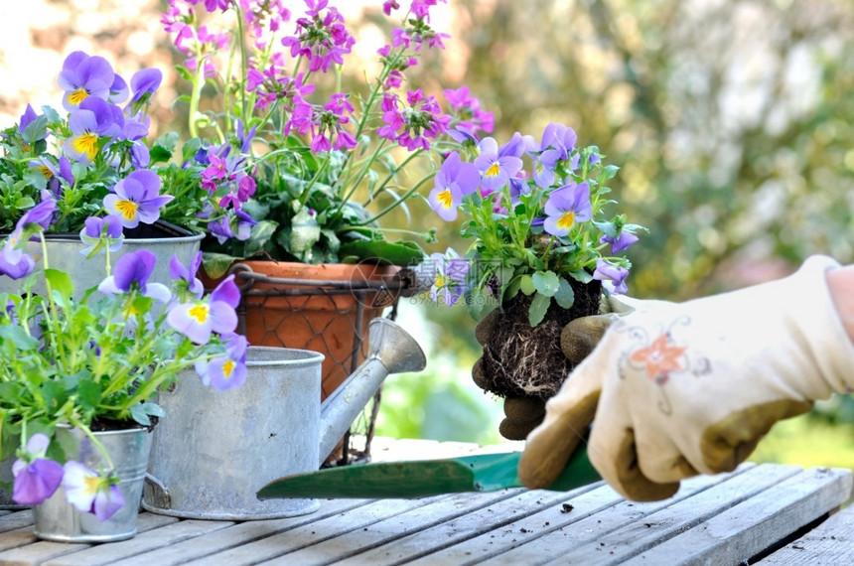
straight-line distance the small galvanized pot at (91, 457) to the garden trowel at (424, 479) = 17.8 cm.
distance between the terracotta pot at (315, 310) and the galvanized watering can at (261, 429) = 15.9 cm.
camera range to point (59, 378) = 85.2 cm.
the garden trowel depth estimate = 85.4 cm.
true distance the gardening glove at (571, 348) to point (303, 379) = 16.4 cm.
